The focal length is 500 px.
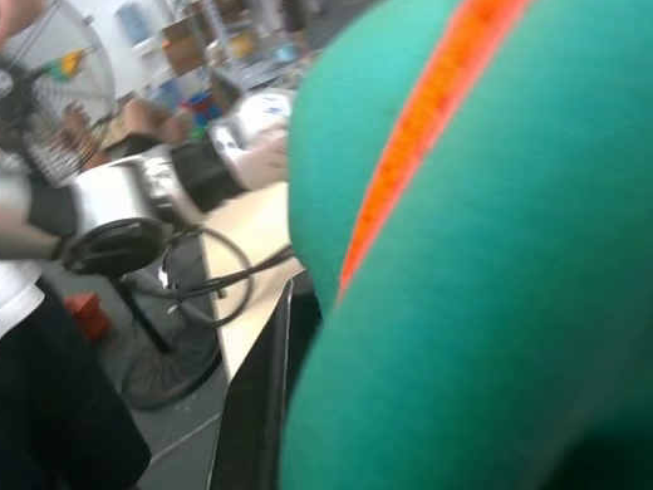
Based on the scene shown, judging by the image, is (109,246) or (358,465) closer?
(358,465)

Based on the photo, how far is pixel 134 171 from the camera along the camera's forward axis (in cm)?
33.8

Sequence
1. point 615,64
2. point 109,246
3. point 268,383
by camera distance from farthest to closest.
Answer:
point 109,246, point 268,383, point 615,64

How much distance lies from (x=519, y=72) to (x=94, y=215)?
318 mm

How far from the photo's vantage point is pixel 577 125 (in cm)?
4.7

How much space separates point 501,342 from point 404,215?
1.7cm

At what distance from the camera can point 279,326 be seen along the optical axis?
7.5 cm

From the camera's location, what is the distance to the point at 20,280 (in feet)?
1.776

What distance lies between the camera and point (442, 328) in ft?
0.165

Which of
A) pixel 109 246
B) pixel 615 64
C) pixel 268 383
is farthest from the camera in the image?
pixel 109 246

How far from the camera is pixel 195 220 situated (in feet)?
1.162

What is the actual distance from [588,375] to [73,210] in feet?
1.086

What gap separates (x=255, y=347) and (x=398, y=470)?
0.104ft

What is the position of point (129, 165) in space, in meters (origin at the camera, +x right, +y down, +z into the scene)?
(-0.136, -0.055, 0.341)

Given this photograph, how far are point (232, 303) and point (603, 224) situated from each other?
409 millimetres

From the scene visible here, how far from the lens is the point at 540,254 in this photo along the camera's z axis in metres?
0.048

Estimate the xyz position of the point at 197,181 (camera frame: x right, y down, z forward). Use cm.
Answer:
(-8.9, -4.4, 34.2)

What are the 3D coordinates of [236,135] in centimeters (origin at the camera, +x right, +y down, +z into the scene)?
(-6.2, -7.6, 34.1)

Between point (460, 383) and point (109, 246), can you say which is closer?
point (460, 383)

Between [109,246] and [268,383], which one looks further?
[109,246]

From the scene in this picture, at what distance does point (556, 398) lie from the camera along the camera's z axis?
5.1 centimetres

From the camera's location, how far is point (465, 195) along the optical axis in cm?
5.1

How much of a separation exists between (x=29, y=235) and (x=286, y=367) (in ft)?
0.959
